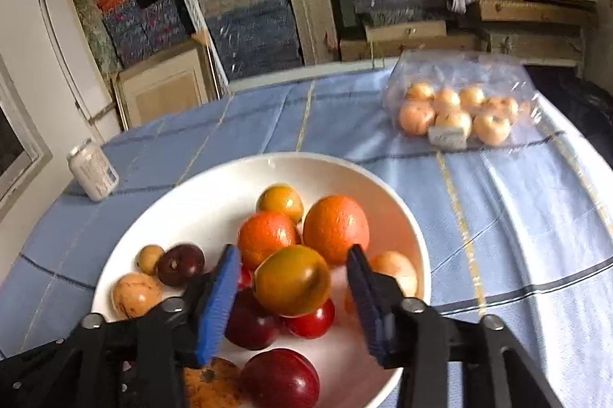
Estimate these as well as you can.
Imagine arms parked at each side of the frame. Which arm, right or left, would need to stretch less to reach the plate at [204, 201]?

left

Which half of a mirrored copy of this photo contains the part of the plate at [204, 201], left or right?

right

